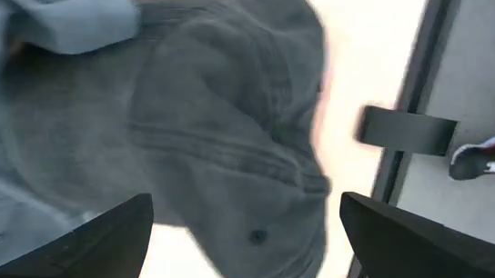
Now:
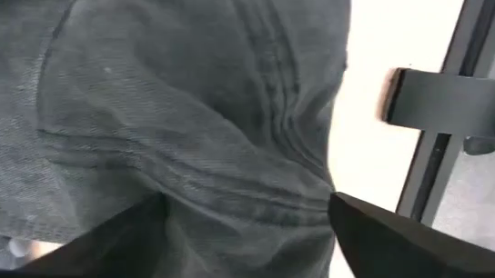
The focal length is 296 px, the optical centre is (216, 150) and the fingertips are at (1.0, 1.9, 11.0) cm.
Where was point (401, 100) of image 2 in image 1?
[370, 127]
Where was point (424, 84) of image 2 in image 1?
[385, 117]
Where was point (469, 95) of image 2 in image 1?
[415, 125]
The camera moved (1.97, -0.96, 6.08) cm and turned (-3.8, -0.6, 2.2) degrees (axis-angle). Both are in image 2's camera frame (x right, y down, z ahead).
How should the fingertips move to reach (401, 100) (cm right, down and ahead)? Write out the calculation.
Same point in image 1: (370, 127)
Lens distortion: small
With the camera's turn undone = (370, 127) rotated by (3.8, 0.6, -2.2) degrees = (374, 101)
Shift in x = 374 - 401 = -27 px
Pixels from centre = 374 - 216 = 158 px
Depth = (focal length × move right - pixels from centre × move ahead) / shift = (296 × 1.97 - 158 × 6.08) / (-27) = (583.12 - 960.64) / (-27) = -377.52 / (-27) = 14.0 cm
Right of the camera ≈ 8.9 cm
Down from the camera ≈ -2.4 cm
From the fingertips = (right, down, depth) - fingertips = (8.9, -2.4, 14.0) - (1.0, 1.9, 11.0) = (7.9, -4.3, 3.0) cm
Between the fingers? no
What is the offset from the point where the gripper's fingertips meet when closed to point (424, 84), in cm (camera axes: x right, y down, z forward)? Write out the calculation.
Same point in image 1: (385, 117)
Lens distortion: small
With the camera's turn undone = (385, 117) rotated by (3.8, 0.6, -2.2) degrees = (389, 90)
Shift in x = 389 - 424 = -35 px
Pixels from centre = 389 - 216 = 173 px
Depth = (focal length × move right - pixels from centre × move ahead) / shift = (296 × 1.97 - 173 × 6.08) / (-35) = (583.12 - 1051.84) / (-35) = -468.72 / (-35) = 13.4 cm
Right of the camera ≈ 9.6 cm
Down from the camera ≈ -3.0 cm
From the fingertips = (right, down, depth) - fingertips = (9.6, -3.0, 13.4) - (1.0, 1.9, 11.0) = (8.6, -4.9, 2.4) cm
Between the fingers? no
